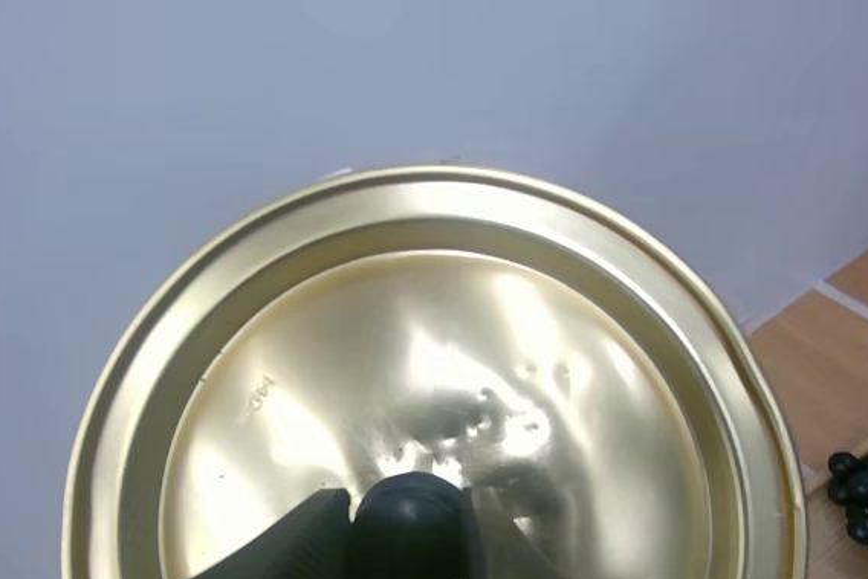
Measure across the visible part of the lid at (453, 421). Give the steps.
Real size ≈ 16.4 cm
Edge pixels: (102, 373), (799, 469)
Size in the image = √((799 - 102)² + (469 - 373)²) = 704 px
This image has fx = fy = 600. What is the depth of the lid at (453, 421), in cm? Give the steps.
Depth = focal length × real size / size in the image = 600 × 16.4 / 704 = 14.0 cm
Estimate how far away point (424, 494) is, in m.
0.12
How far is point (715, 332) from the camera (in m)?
0.14
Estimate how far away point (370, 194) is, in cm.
14.7
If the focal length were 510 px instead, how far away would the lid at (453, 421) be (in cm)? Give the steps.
Depth = focal length × real size / size in the image = 510 × 16.4 / 704 = 11.9 cm
